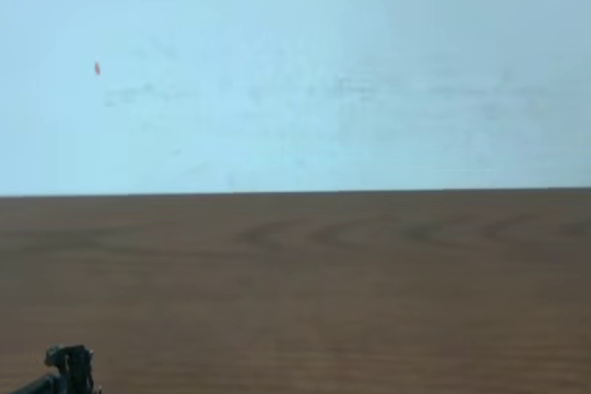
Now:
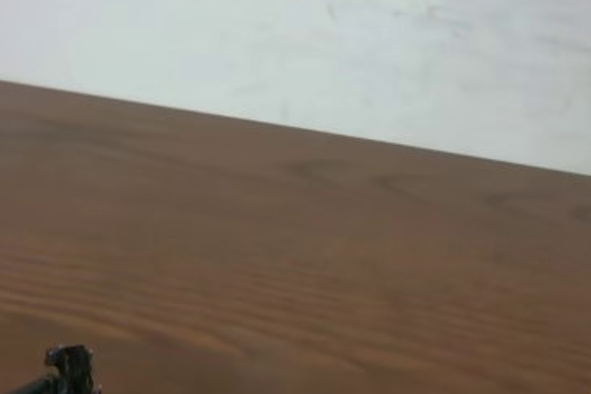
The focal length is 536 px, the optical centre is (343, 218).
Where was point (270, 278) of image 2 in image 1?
[238, 350]
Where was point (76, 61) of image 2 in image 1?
[41, 170]
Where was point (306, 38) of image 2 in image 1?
[237, 120]
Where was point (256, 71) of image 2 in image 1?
[200, 153]
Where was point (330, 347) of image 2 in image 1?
out of view
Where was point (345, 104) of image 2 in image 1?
[281, 167]
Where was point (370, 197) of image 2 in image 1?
[312, 253]
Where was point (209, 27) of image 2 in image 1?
[152, 125]
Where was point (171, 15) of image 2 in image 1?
[117, 121]
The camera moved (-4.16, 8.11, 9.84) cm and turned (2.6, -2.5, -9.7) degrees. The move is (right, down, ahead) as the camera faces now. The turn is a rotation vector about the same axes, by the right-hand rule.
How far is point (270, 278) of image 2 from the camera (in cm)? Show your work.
Match in image 1: (238, 350)
Lens distortion: small
Without the rotation = (238, 350) rotated by (-2.6, 2.5, 9.7) degrees = (238, 357)
Parallax in y = 357 - 278 = 79 px
Pixels from centre = 357 - 218 = 139 px
Depth = (focal length * move down - pixels from centre * move ahead) / parallax = (536 * 8.11 - 139 * 9.84) / 79 = (4346.96 - 1367.76) / 79 = 2979.2 / 79 = 37.7 cm
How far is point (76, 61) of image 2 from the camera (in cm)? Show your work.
Match in image 1: (41, 170)
Lens distortion: small
Without the rotation = (41, 170) rotated by (-2.6, 2.5, 9.7) degrees = (82, 148)
Parallax in y = 148 - 61 = 87 px
Pixels from centre = 148 - 218 = -70 px
Depth = (focal length * move down - pixels from centre * move ahead) / parallax = (536 * 8.11 - (-70) * 9.84) / 87 = (4346.96 - (-688.8)) / 87 = 5035.76 / 87 = 57.9 cm
